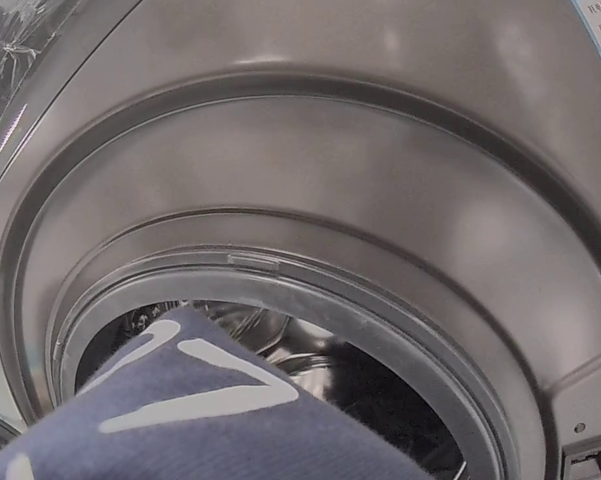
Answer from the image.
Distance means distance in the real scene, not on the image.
Next, the distance between pixel column 205, row 114 and pixel column 67, row 215. Spell it out. -> ten centimetres
Pixel column 118, row 280 — depth? Spell it out. -> fifteen centimetres
Depth comparison between pixel column 332, row 392 and pixel column 6, row 43: which is farther? -> pixel column 332, row 392
Pixel column 444, row 101: more than 15 centimetres from the lens or not? Answer yes or no. -> no
How far is pixel column 444, row 101 from pixel column 118, row 280? Spell it out. -> sixteen centimetres
What's the distance between pixel column 376, row 264 and pixel column 6, row 43? Spell it out. -> twenty centimetres
camera to pixel column 67, row 215 distance pls
Spell it out. -> sixteen centimetres
What distance is pixel column 205, row 114 from the camera at? Spell it out. -> thirteen centimetres
